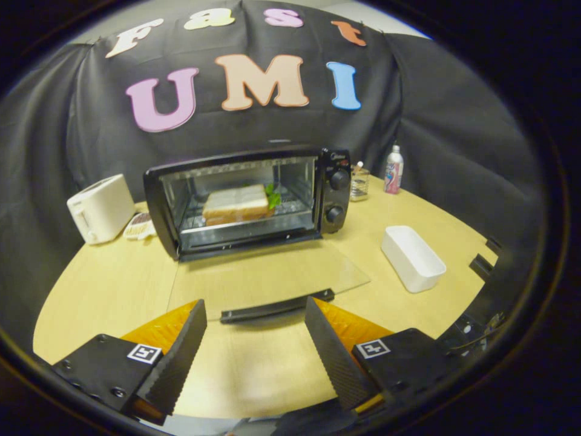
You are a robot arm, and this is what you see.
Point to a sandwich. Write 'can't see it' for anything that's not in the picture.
(235, 204)
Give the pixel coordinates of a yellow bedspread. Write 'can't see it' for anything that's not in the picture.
can't see it
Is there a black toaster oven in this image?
Yes
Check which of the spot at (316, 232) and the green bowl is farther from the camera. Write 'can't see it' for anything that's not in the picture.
can't see it
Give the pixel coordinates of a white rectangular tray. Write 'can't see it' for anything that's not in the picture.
(413, 258)
